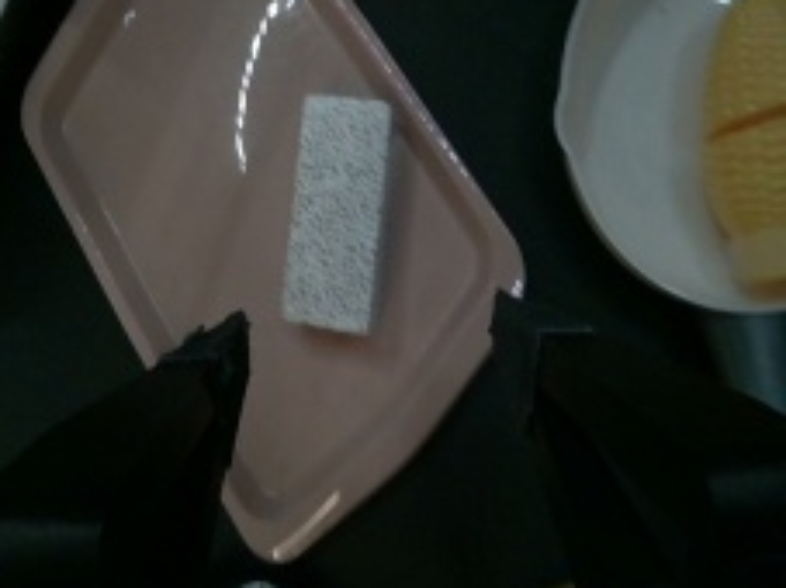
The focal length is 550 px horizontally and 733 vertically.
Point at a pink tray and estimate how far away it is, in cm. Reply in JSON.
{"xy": [164, 115], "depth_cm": 26.3}
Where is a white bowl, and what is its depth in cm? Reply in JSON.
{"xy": [642, 29], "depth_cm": 21.6}
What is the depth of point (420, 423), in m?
0.22
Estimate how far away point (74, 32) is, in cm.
26.4
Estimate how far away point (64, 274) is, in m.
0.27
